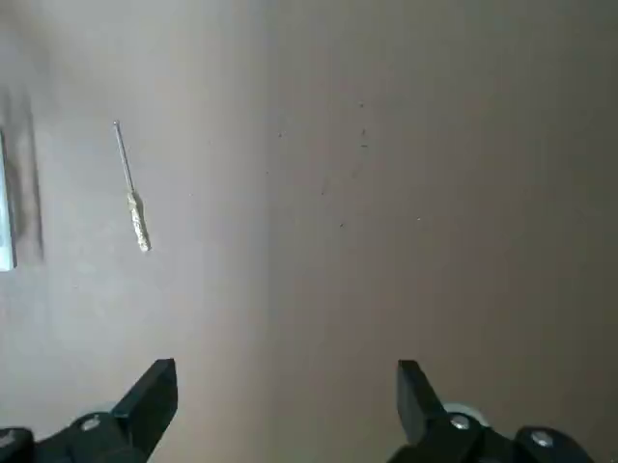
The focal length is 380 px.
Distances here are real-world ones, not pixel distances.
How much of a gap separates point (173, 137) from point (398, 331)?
44.3 cm

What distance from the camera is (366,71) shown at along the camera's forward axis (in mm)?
512

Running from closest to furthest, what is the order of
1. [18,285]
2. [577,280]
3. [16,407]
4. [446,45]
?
1. [446,45]
2. [577,280]
3. [18,285]
4. [16,407]

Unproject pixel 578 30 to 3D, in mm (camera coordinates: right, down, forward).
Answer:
(356, -269, 493)

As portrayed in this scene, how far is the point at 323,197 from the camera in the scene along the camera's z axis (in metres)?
0.544

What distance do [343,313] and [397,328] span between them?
8.7 centimetres

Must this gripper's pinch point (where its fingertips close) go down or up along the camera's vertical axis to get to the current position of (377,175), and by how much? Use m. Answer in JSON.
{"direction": "up", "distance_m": 0.138}

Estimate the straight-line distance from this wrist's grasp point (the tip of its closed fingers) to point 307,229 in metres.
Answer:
0.402

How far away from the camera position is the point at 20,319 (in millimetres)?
598

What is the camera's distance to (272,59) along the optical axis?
51.4 centimetres

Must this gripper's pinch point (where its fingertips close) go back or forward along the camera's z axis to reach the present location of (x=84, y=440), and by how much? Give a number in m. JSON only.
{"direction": "back", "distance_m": 0.066}

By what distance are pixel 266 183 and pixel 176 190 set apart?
13.4 cm

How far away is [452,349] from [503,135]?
32.7 cm

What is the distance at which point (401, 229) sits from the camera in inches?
21.56

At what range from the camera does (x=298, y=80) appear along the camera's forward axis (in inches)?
20.37

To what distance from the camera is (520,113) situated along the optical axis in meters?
0.513

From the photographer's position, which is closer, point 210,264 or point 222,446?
point 210,264

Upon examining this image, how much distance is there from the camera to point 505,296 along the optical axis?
55.9cm

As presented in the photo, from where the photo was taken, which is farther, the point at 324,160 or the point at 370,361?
the point at 370,361

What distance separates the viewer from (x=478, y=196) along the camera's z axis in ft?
1.755

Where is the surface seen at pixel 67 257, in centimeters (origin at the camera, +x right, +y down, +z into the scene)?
(-37.8, 3.7, 57.6)

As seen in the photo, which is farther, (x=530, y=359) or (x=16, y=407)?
(x=16, y=407)

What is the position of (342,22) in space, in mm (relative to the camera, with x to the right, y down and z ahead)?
(43, -285, 503)

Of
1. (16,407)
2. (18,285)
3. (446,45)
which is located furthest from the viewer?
(16,407)

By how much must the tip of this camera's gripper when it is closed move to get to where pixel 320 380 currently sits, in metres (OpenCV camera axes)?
(0.024, 0.181, 0.439)

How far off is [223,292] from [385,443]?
1.190 ft

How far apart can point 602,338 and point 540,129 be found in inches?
13.05
